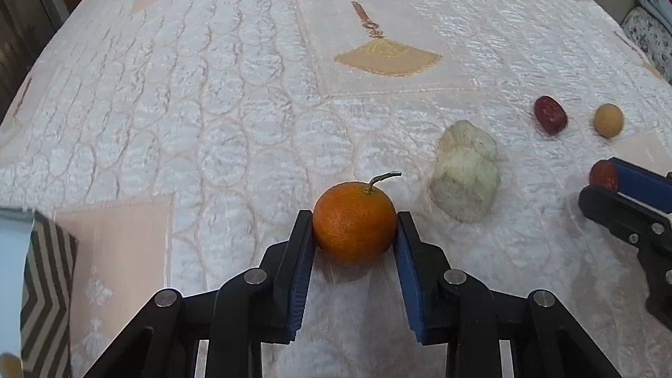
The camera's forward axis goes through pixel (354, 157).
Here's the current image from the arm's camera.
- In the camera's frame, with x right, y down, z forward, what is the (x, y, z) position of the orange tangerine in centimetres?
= (0.1, 2.5, 10.1)
